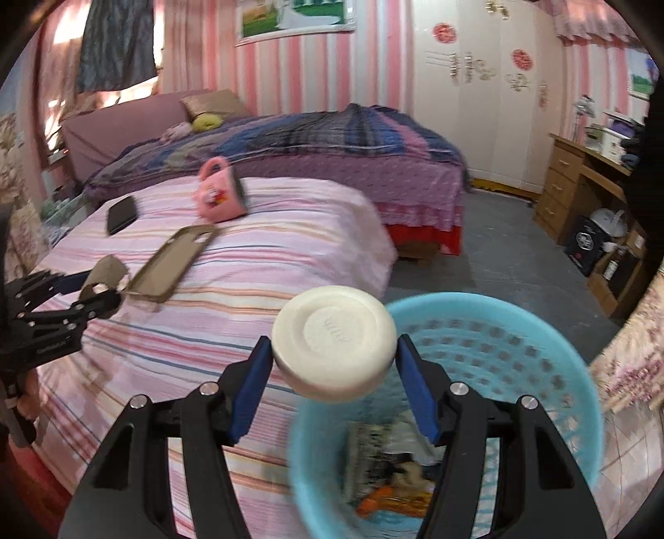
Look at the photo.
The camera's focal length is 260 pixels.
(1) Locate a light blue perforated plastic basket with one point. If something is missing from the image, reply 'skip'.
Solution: <490, 344>
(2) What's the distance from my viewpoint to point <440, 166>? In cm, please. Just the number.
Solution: 75.3
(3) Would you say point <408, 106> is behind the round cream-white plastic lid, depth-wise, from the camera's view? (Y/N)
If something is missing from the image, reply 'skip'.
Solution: Y
